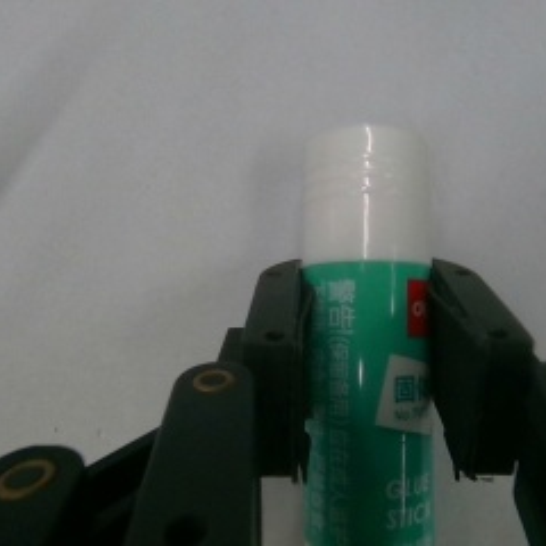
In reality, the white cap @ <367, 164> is 0.021 m wide.
